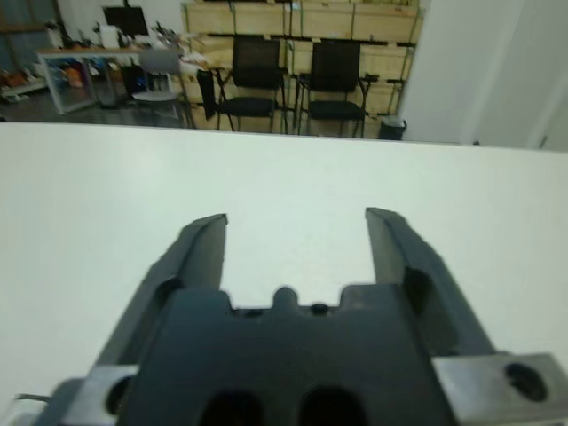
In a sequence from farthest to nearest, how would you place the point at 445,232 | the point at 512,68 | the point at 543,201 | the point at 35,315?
1. the point at 512,68
2. the point at 543,201
3. the point at 445,232
4. the point at 35,315

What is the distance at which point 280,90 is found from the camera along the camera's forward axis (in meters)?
2.306

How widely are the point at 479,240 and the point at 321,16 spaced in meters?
2.528

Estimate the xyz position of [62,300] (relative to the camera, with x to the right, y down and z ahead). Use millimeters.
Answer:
(-192, 60, 216)

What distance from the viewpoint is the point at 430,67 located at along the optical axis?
2122mm

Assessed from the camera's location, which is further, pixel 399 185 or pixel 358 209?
pixel 399 185

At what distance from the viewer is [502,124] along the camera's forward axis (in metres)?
2.264

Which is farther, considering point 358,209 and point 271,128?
point 271,128

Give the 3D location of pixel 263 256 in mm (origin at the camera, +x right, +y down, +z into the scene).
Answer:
(-31, 29, 268)

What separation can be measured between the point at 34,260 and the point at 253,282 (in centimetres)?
21.7

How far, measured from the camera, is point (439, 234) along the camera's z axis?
11.99 inches

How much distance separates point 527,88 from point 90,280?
118.82 inches

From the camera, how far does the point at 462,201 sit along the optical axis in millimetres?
366

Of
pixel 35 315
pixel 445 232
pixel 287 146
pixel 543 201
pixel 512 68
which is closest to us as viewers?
pixel 35 315

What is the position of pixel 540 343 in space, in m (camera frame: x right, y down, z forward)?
(0.193, 0.090, 0.199)

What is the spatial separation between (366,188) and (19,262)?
40.8cm

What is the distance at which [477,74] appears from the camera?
6.859ft

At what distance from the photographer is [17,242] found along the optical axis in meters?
0.269

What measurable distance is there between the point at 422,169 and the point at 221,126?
2.210 metres

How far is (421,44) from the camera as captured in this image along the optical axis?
6.738 feet

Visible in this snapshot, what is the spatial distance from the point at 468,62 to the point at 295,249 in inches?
103.16

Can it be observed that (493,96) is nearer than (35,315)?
No

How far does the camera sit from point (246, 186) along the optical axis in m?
0.380
